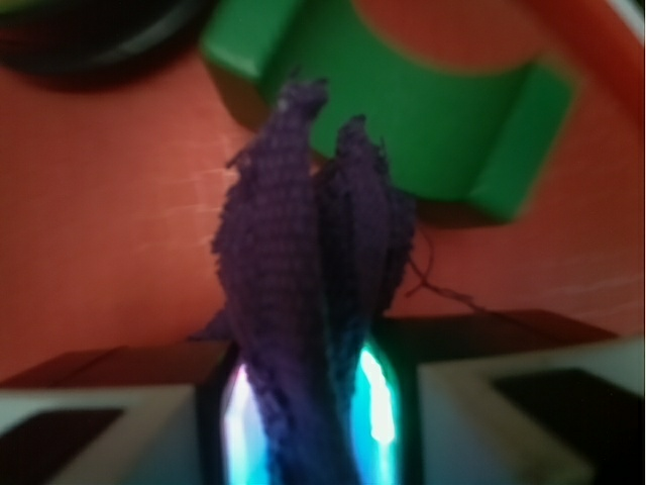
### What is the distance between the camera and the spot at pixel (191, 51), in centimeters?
9cm

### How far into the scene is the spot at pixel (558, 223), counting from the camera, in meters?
0.09m

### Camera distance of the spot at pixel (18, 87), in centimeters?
9cm

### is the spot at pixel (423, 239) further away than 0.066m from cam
yes

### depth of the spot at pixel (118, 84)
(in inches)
3in

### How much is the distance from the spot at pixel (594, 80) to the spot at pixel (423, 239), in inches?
3in

